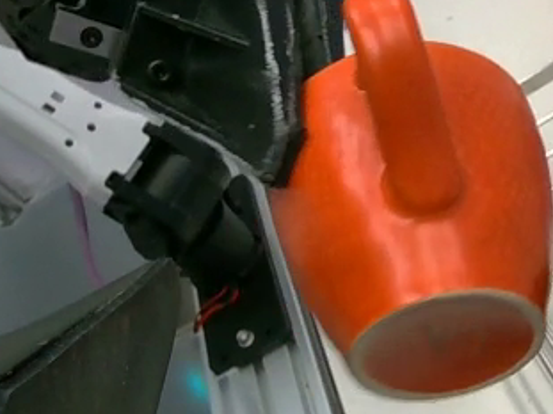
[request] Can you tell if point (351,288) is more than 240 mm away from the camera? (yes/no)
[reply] No
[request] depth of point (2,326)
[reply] Around 750 mm
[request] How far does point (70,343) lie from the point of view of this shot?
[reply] Around 107 mm
